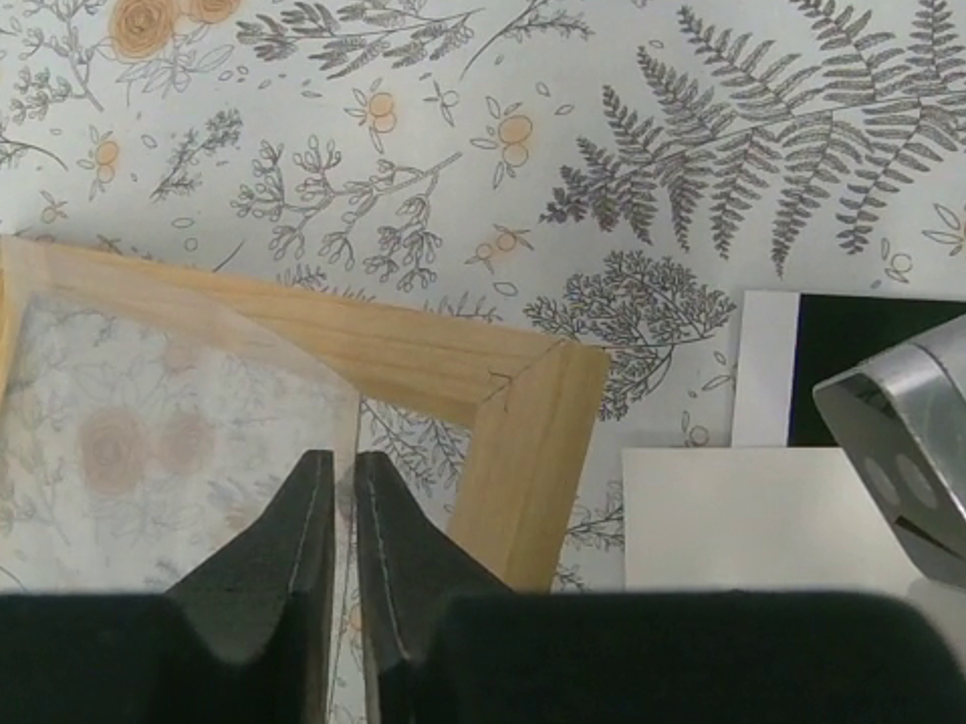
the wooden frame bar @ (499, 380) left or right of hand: Right
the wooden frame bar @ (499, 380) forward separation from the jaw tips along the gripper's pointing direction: 26 millimetres
